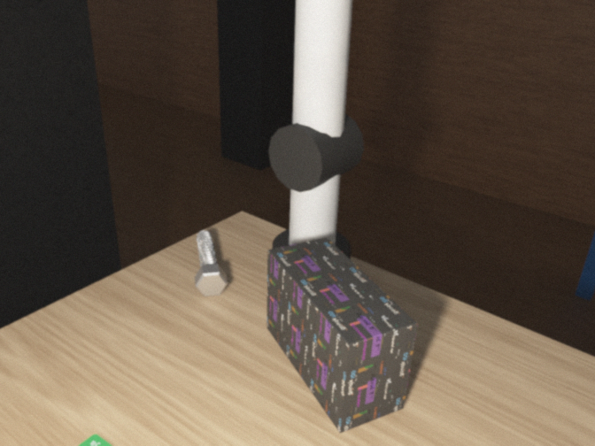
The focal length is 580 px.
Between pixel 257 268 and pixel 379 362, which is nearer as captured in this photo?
pixel 379 362

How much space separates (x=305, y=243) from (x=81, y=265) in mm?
642

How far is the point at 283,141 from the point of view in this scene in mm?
619

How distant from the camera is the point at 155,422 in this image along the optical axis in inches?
19.48

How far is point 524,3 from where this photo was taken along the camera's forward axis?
2.565 m

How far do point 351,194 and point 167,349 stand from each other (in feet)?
7.963

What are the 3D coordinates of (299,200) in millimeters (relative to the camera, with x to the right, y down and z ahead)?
(3, -26, 652)

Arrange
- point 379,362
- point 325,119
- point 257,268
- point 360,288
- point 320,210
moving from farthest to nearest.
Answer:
point 257,268, point 320,210, point 325,119, point 360,288, point 379,362

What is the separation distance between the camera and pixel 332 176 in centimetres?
63.3

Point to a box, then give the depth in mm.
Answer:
(339, 332), 456 mm

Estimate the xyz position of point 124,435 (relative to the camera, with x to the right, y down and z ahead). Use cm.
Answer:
(-14.2, 17.6, 48.2)

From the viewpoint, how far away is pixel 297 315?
1.722 ft

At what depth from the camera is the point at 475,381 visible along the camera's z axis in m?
0.548

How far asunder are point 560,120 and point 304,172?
2.416 meters

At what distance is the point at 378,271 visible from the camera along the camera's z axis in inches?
28.18

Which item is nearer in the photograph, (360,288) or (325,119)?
(360,288)

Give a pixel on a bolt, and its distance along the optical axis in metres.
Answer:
(209, 270), 0.648 metres

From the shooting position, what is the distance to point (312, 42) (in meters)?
0.566

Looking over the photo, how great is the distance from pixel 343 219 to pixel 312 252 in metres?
2.147
